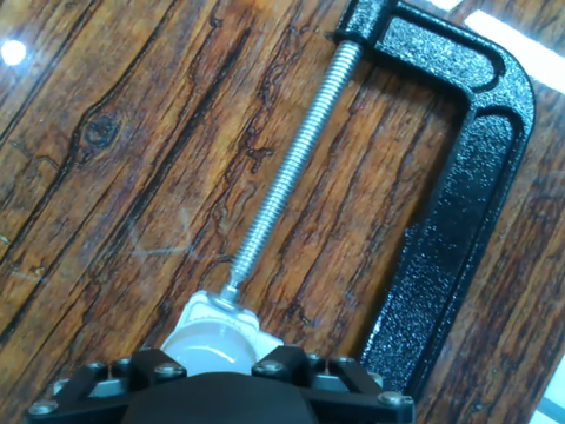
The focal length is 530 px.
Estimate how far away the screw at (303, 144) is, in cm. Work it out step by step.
Physical span ≈ 17.1 cm
Opposite edges: (228, 301), (353, 42)
Span in the image = √((353 − 228)² + (301 − 42)²) = 288 px
Depth = focal length × physical span / span in the image = 530 × 17.1 / 288 = 31.5 cm
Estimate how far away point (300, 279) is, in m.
0.34
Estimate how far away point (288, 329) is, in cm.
33.4
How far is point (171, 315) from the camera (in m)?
0.34
